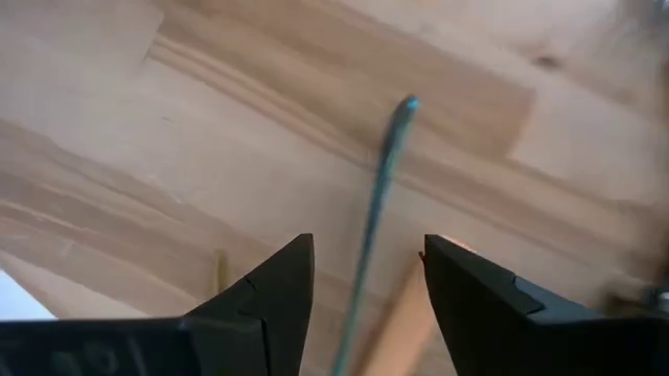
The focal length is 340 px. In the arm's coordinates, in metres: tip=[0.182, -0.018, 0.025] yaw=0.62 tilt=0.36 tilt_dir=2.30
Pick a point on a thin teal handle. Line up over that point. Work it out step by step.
Thin teal handle: at (381, 193)
Going straight down, the gripper lands at: (368, 228)
Error right in the image: about 0.006 m
Error up in the image: about 0.015 m
Image right, in the arm's axes = (cos(yaw), sin(yaw)) = (cos(0.62), sin(0.62)) = (0.814, 0.581)
Image up, in the arm's axes = (-sin(yaw), cos(yaw)) = (-0.581, 0.814)
Move = error right * image right + error up * image up = 0.006 * (0.814, 0.581) + 0.015 * (-0.581, 0.814) = (-0.004, 0.016) m
New position = tip + move = (0.182, -0.018) + (-0.004, 0.016) = (0.178, -0.002) m
Length of the move = sqrt((-0.004)^2 + 0.016^2) = 0.016 m
Lined up already (within 0.02 m)? 0.016 < 0.02, so yes
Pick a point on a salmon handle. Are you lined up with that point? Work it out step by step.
Salmon handle: at (402, 312)
Going straight down, the gripper lands at: (368, 228)
Error right in the image: about 0.016 m
Error up in the image: about -0.038 m
Image right, in the arm's axes = (cos(yaw), sin(yaw)) = (cos(0.62), sin(0.62)) = (0.814, 0.581)
Image up, in the arm's axes = (-sin(yaw), cos(yaw)) = (-0.581, 0.814)
Move = error right * image right + error up * image up = 0.016 * (0.814, 0.581) + (-0.038) * (-0.581, 0.814) = (0.035, -0.022) m
New position = tip + move = (0.182, -0.018) + (0.035, -0.022) = (0.217, -0.040) m
Length of the move = sqrt(0.035^2 + (-0.022)^2) = 0.041 m
Lined up (within 0.02 m)? 0.041 >= 0.02, so no
